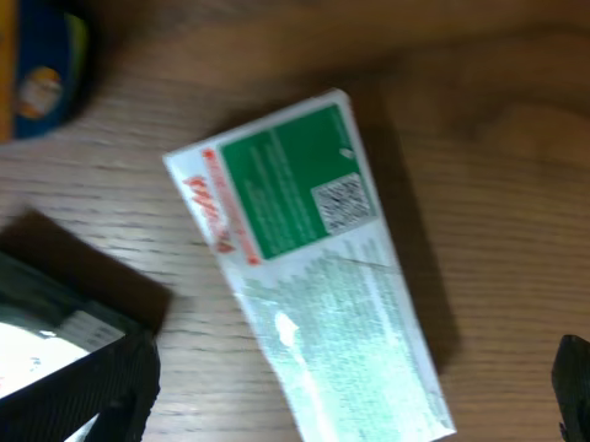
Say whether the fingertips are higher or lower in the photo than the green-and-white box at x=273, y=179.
lower
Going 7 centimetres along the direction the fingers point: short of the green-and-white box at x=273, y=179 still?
no
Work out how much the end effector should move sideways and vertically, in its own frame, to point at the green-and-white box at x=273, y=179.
left 22 millimetres, then up 36 millimetres
